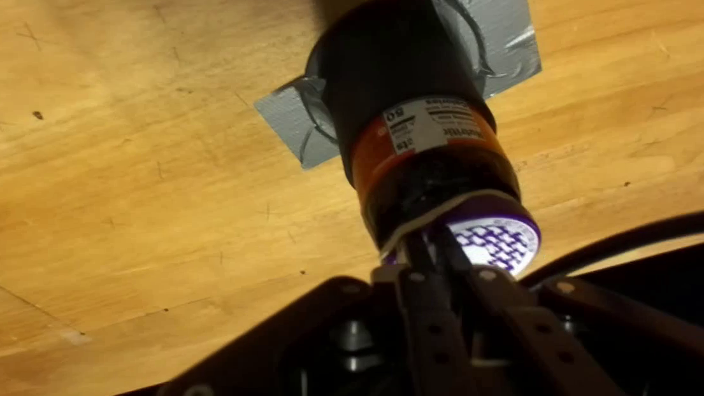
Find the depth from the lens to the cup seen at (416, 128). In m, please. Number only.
0.197
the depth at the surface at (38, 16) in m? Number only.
0.221
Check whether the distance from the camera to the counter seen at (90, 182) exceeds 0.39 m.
No.
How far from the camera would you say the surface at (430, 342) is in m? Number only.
0.094
